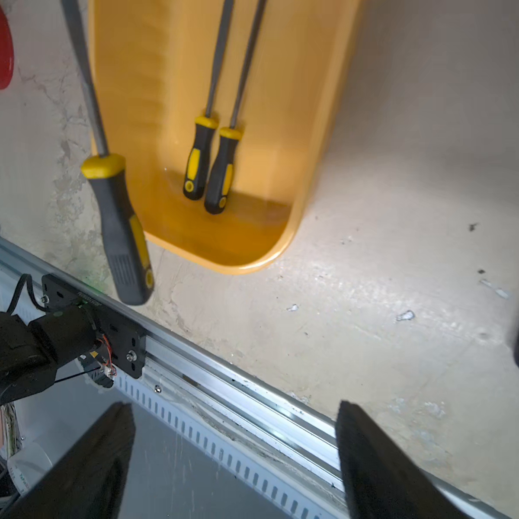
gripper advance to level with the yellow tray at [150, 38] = 8.1 inches.
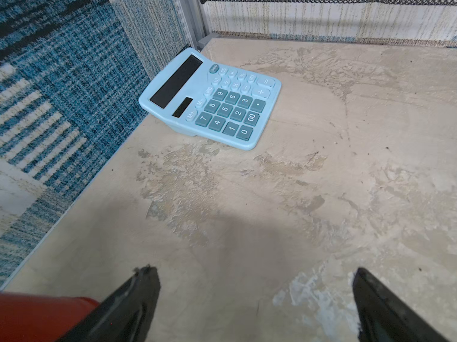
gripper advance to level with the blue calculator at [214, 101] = 7.8 inches.
